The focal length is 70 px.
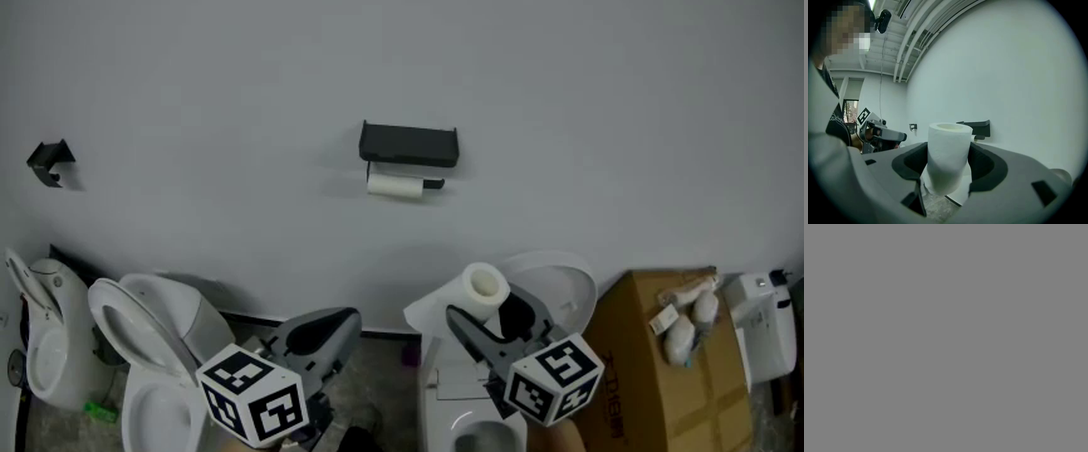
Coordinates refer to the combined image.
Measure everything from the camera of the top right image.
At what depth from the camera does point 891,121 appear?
162.6cm

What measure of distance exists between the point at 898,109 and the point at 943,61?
6.508 ft

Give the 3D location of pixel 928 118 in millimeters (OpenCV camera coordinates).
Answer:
(-242, 95, 796)

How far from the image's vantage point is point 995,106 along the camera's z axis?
307mm

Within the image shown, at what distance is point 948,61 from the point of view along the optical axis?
0.584m

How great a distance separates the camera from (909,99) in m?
1.547

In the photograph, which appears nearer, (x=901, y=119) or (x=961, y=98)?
(x=961, y=98)

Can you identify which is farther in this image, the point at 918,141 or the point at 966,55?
the point at 918,141

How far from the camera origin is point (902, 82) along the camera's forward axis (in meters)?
2.004

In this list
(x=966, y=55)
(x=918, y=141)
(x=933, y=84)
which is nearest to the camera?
(x=966, y=55)

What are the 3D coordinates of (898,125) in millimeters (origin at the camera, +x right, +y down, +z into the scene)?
(-1514, 452, 1731)

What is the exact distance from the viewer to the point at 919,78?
114.3 cm

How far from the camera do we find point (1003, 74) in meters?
0.268

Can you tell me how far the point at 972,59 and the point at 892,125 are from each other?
7.741ft

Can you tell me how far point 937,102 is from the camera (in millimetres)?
682

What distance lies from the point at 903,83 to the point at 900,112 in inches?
42.00

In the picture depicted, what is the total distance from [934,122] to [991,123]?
1.797ft
